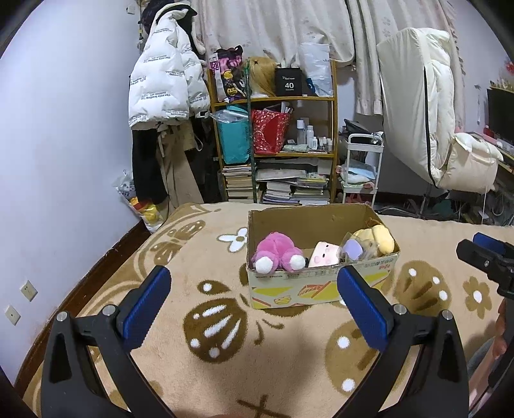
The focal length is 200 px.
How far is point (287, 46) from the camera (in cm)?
83.1
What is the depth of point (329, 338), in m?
0.247
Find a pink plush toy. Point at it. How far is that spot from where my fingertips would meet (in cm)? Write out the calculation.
Where the fingertips would meet: pixel (253, 261), depth ≈ 13.1 cm
Pink plush toy: pixel (275, 251), depth ≈ 24.6 cm
Ahead = object depth − fingertip depth = 24.6 − 13.1 = 11.5 cm
Right of the fingertips ≈ 2.8 cm
Down from the fingertips ≈ 1.8 cm
Straight-line distance = √(ahead² + right² + down²) = √(11.5² + 2.8² + 1.8²) = 12.0 cm
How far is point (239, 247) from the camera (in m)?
0.444
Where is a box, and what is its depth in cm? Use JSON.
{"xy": [307, 225], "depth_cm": 38.3}
